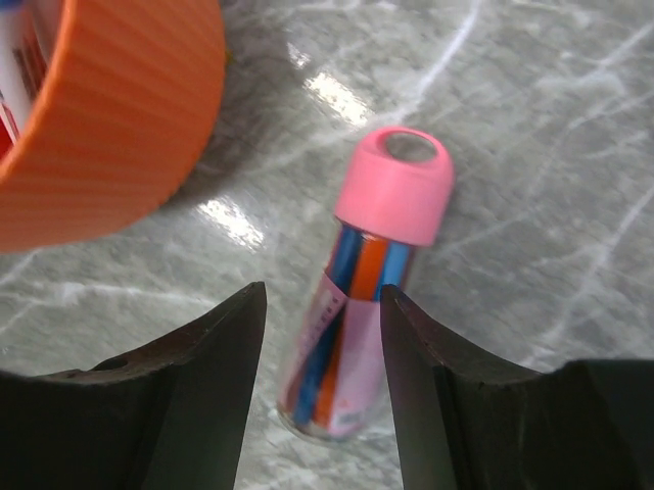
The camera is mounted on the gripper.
Prompt: Which way is the orange pot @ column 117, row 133 from the gripper, left or right?
Response: left

